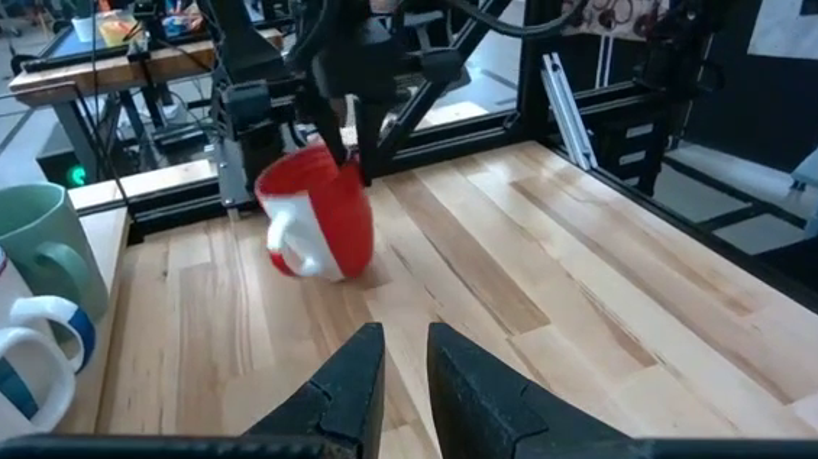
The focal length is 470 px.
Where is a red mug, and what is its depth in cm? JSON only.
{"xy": [311, 196], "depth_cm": 37.3}
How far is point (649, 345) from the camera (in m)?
0.35
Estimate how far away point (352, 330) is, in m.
0.39
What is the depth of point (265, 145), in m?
0.54
